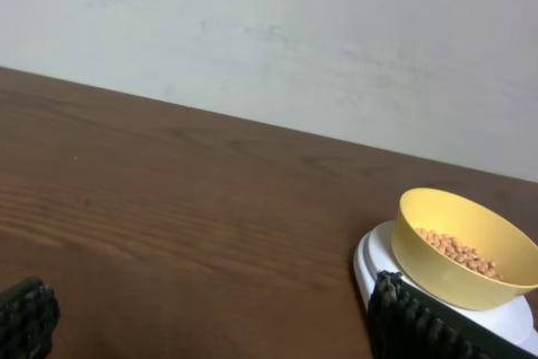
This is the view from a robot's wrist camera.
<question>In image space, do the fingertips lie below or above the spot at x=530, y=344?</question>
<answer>Above</answer>
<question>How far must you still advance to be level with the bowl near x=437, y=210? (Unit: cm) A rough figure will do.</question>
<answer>23 cm</answer>
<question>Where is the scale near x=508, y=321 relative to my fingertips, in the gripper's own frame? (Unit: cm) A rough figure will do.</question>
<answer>24 cm right, 17 cm down, 14 cm forward</answer>
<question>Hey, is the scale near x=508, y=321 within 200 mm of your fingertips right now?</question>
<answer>No</answer>
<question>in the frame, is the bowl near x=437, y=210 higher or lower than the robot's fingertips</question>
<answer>Higher</answer>
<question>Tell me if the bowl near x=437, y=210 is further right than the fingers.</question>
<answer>Yes</answer>
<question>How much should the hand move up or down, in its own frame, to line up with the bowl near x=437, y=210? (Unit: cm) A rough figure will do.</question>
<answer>12 cm down</answer>
